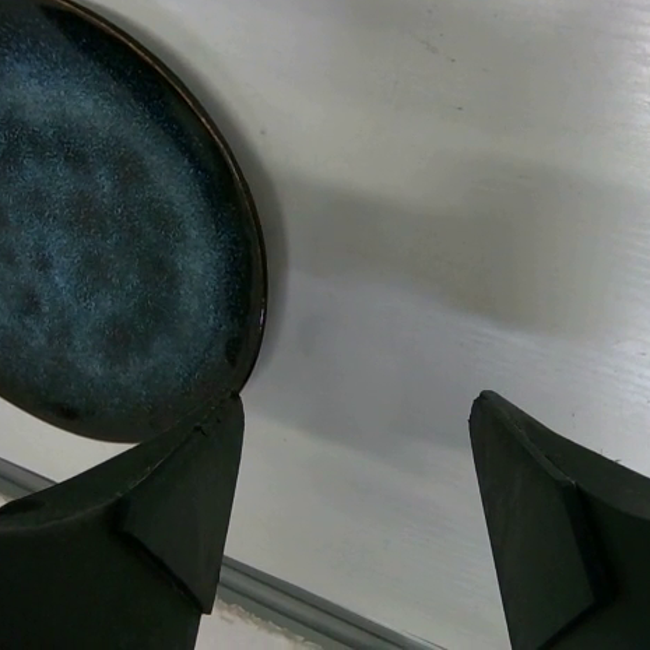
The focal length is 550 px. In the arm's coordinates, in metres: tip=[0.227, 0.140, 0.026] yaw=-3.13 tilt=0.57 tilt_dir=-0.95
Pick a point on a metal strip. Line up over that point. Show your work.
Metal strip: at (274, 600)
Spot straight below the gripper: (401, 339)
Error right in the image ≈ -0.061 m
Error up in the image ≈ -0.148 m
Image right, in the arm's axes = (cos(yaw), sin(yaw)) = (cos(-3.13), sin(-3.13)) = (-1.000, -0.012)
Image up, in the arm's axes = (-sin(yaw), cos(yaw)) = (0.012, -1.000)
Move = error right × image right + error up × image up = -0.061 × (-1.000, -0.012) + (-0.148) × (0.012, -1.000) = (0.059, 0.149) m
Goal = tip + move = (0.227, 0.140) + (0.059, 0.149) = (0.286, 0.289) m
Length of the move = √(0.059² + 0.149²) = 0.160 m
Lined up already (within 0.02 m)? 0.160 ≥ 0.02, so no
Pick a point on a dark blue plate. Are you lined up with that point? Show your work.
Dark blue plate: at (87, 264)
Spot straight below the gripper: (401, 339)
Error right in the image ≈ -0.121 m
Error up in the image ≈ 0.017 m
Image right, in the arm's axes = (cos(yaw), sin(yaw)) = (cos(-3.13), sin(-3.13)) = (-1.000, -0.012)
Image up, in the arm's axes = (-sin(yaw), cos(yaw)) = (0.012, -1.000)
Move = error right × image right + error up × image up = -0.121 × (-1.000, -0.012) + 0.017 × (0.012, -1.000) = (0.121, -0.016) m
Goal = tip + move = (0.227, 0.140) + (0.121, -0.016) = (0.348, 0.124) m
Length of the move = √(0.121² + (-0.016)²) = 0.122 m
Lined up (within 0.02 m)? 0.122 ≥ 0.02, so no
